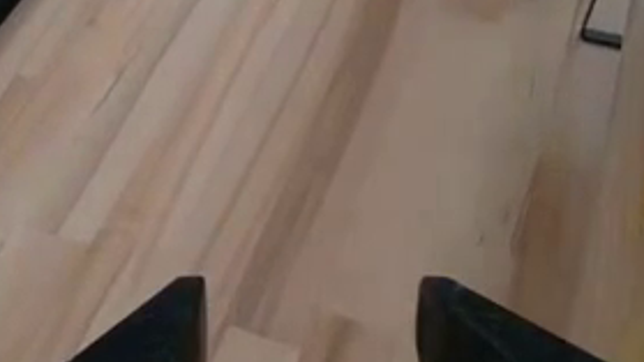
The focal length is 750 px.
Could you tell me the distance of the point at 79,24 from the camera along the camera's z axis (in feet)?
1.746

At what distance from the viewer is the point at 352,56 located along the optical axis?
0.510 meters

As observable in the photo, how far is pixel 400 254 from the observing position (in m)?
0.425

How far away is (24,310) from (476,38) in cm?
33.9

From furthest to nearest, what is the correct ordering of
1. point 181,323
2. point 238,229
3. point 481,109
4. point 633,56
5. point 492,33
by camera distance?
point 492,33, point 481,109, point 238,229, point 633,56, point 181,323

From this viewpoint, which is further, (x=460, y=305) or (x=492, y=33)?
(x=492, y=33)

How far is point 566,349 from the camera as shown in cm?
8.4

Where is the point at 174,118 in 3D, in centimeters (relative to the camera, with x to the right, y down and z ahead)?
(-9.7, -4.1, 48.2)

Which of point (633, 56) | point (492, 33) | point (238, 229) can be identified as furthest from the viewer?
point (492, 33)

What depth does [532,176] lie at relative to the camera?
45.5 cm

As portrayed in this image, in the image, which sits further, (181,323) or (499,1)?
(499,1)

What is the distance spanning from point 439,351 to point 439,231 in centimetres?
33.9

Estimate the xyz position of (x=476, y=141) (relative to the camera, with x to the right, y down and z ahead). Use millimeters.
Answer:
(94, -24, 469)

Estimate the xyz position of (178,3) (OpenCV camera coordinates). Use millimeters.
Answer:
(-106, -130, 543)

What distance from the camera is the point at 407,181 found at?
1.488 feet

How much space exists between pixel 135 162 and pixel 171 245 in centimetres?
6.7

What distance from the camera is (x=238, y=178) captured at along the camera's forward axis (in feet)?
1.494

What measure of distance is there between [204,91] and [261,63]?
45mm

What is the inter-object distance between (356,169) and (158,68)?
0.520 ft

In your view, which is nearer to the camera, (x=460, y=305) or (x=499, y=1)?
(x=460, y=305)

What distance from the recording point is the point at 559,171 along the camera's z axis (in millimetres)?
456

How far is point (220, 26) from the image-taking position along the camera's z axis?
52.8 centimetres

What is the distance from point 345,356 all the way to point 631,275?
17.4 cm
